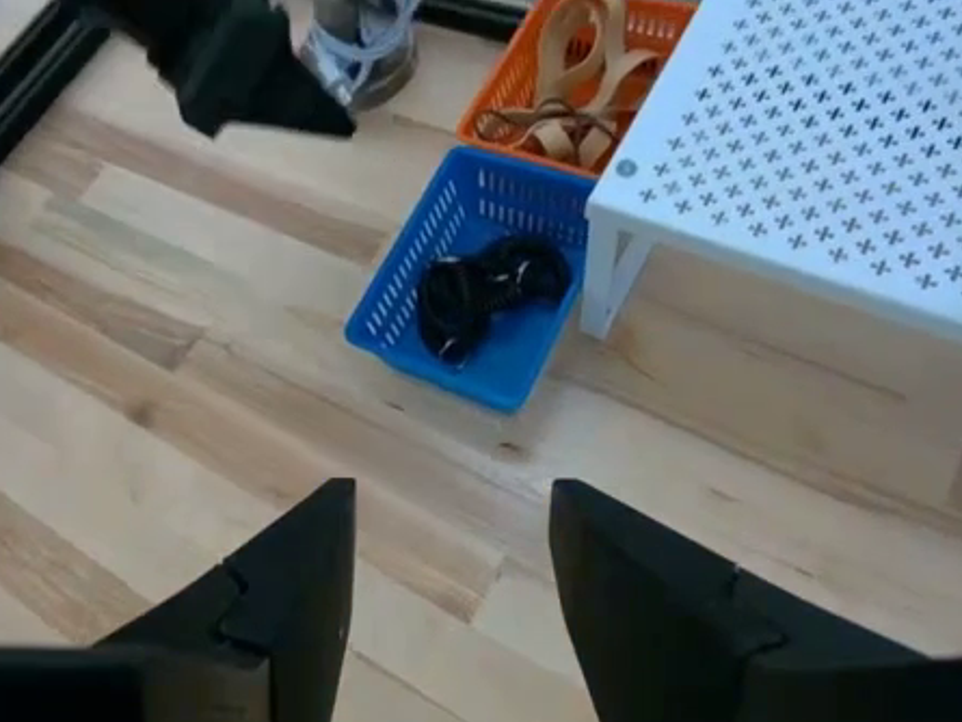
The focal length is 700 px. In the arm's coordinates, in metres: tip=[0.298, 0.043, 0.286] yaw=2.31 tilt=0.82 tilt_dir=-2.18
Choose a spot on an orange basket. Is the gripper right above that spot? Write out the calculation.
Orange basket: pixel (509, 76)
Where the gripper would land: (540, 653)
Offset right in the picture ≈ 0.014 m (measured in the arm's xy plane; from this camera angle, the point appears left of the landing spot)
Offset up in the picture ≈ 0.367 m
Picture right, in the arm's axes = (cos(yaw), sin(yaw)) = (cos(2.31), sin(2.31)) = (-0.674, 0.739)
Picture up, in the arm's axes = (-sin(yaw), cos(yaw)) = (-0.739, -0.674)
Move = offset right * picture right + offset up * picture up = 0.014 * (-0.674, 0.739) + 0.367 * (-0.739, -0.674) = (-0.281, -0.237) m
Goal = tip + move = (0.298, 0.043) + (-0.281, -0.237) = (0.017, -0.194) m
Distance to move = sqrt((-0.281)^2 + (-0.237)^2) = 0.368 m
Lined up (within 0.02 m)? 0.368 >= 0.02, so no
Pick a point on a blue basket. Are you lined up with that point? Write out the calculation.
Blue basket: pixel (496, 195)
Where the gripper would land: (540, 653)
Offset right in the picture ≈ -0.002 m
Offset up in the picture ≈ 0.284 m
Picture right, in the arm's axes = (cos(yaw), sin(yaw)) = (cos(2.31), sin(2.31)) = (-0.674, 0.739)
Picture up, in the arm's axes = (-sin(yaw), cos(yaw)) = (-0.739, -0.674)
Move = offset right * picture right + offset up * picture up = -0.002 * (-0.674, 0.739) + 0.284 * (-0.739, -0.674) = (-0.209, -0.193) m
Goal = tip + move = (0.298, 0.043) + (-0.209, -0.193) = (0.089, -0.150) m
Distance to move = sqrt((-0.209)^2 + (-0.193)^2) = 0.284 m
Lined up (within 0.02 m)? 0.284 >= 0.02, so no
